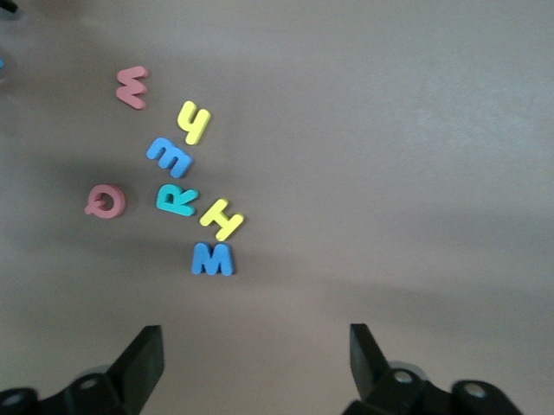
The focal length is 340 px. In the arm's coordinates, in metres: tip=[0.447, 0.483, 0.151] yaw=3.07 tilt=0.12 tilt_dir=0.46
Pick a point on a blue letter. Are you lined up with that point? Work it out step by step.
Blue letter: at (209, 263)
Spot straight below the gripper: (282, 244)
Error right in the picture: about -0.069 m
Error up in the picture: about -0.017 m
Picture right, in the arm's axes = (cos(yaw), sin(yaw)) = (cos(3.07), sin(3.07)) = (-0.997, 0.072)
Picture up, in the arm's axes = (-sin(yaw), cos(yaw)) = (-0.072, -0.997)
Move = error right * picture right + error up * picture up = -0.069 * (-0.997, 0.072) + (-0.017) * (-0.072, -0.997) = (0.070, 0.012) m
Target = tip + move = (0.447, 0.483) + (0.070, 0.012) = (0.517, 0.495) m
Length of the move = sqrt(0.070^2 + 0.012^2) = 0.071 m
Lined up (within 0.02 m)? 0.071 >= 0.02, so no
